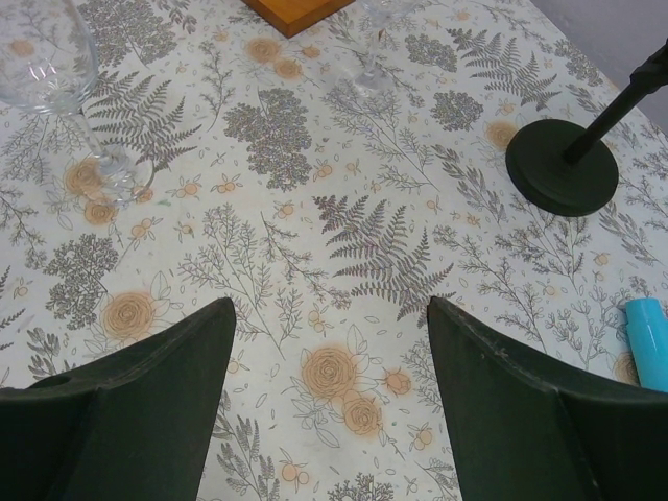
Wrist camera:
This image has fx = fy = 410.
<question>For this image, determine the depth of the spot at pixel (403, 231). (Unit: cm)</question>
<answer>The spot at pixel (403, 231) has a depth from the camera of 38.8 centimeters.</answer>
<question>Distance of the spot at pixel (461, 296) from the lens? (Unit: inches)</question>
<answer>Measured from the camera, the spot at pixel (461, 296) is 14.4 inches away.</answer>
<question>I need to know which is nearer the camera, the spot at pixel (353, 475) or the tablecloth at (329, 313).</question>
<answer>Of the tablecloth at (329, 313) and the spot at pixel (353, 475), the one nearer the lens is the spot at pixel (353, 475).</answer>
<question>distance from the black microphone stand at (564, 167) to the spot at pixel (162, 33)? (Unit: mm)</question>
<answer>The black microphone stand at (564, 167) and the spot at pixel (162, 33) sit about 466 millimeters from each other.</answer>
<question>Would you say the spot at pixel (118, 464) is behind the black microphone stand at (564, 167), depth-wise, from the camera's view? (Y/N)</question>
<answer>N</answer>
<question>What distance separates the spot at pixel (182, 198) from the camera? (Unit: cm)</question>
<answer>In this image, the depth of the spot at pixel (182, 198) is roughly 38.3 centimeters.</answer>
